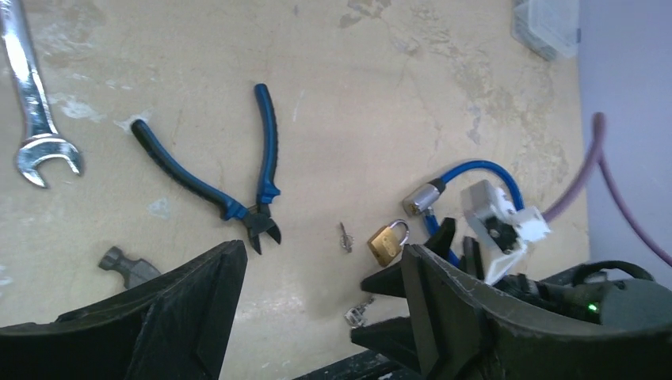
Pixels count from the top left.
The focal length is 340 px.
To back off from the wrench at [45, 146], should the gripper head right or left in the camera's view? right
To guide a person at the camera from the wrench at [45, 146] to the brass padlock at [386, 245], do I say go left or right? right
